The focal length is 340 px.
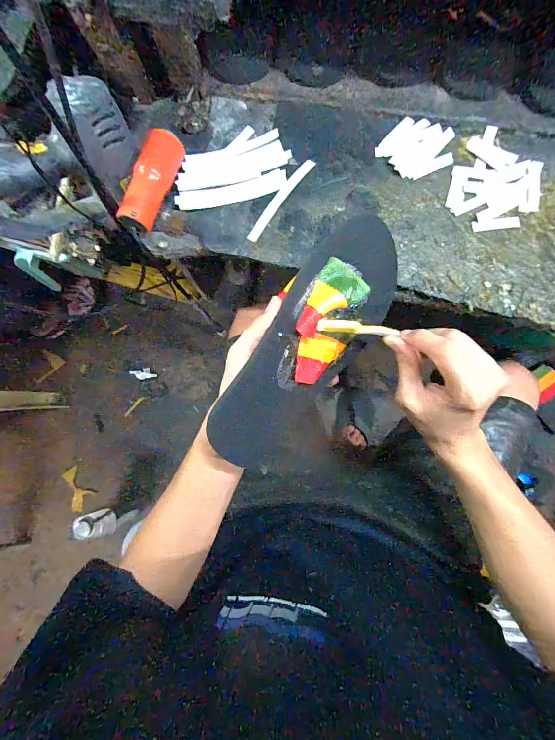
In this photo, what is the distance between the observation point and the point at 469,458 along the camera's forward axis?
1.083ft

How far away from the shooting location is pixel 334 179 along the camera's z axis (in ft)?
1.42

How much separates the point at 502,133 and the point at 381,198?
0.574ft

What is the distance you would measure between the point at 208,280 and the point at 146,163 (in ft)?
0.51

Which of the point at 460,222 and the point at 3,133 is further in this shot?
the point at 3,133

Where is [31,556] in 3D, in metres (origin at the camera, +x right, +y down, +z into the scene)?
(-0.745, 0.565, 1.017)

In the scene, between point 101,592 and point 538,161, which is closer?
point 101,592

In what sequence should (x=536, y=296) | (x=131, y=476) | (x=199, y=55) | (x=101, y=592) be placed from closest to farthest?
(x=101, y=592), (x=536, y=296), (x=199, y=55), (x=131, y=476)

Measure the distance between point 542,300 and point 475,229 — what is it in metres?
0.12

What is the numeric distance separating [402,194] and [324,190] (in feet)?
0.33

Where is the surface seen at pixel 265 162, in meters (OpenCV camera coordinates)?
(-0.015, -0.276, 0.446)

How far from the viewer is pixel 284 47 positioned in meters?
0.44

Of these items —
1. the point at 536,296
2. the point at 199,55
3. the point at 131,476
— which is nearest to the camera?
the point at 536,296

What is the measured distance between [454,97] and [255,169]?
26.8 cm

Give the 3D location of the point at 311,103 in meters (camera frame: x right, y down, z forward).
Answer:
(0.045, -0.357, 0.450)

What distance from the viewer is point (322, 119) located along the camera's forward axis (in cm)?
44.7

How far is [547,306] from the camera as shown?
0.39 meters

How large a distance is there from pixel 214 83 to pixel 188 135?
77mm

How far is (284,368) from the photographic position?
0.33 m

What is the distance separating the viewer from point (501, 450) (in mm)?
482

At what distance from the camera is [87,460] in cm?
101.1

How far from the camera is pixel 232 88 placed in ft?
1.52

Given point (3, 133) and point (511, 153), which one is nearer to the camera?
point (511, 153)
